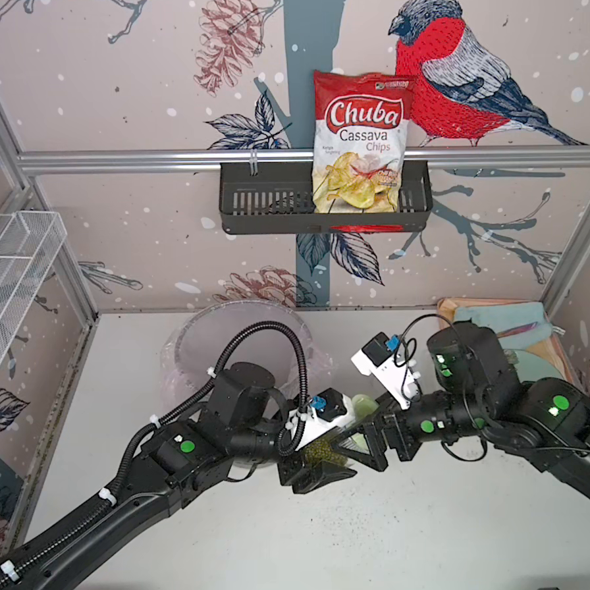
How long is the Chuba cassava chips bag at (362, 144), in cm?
24.7
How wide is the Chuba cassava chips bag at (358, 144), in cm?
17.6
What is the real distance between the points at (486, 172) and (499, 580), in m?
0.80
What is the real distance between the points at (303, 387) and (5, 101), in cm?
80.8
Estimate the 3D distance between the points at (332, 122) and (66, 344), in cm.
82.7
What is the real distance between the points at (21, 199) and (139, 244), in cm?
25.8
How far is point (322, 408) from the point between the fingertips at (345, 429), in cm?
8.9
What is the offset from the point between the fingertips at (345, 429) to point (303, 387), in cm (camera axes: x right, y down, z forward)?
-5.8, -6.3, -7.2
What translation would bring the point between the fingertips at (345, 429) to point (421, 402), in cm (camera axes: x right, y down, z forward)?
8.2, -4.6, -8.0
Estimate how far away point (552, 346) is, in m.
1.16
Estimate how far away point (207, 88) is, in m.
0.89
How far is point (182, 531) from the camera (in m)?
0.88
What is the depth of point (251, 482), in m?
0.65
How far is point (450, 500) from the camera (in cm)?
91.6
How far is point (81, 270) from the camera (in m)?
1.19
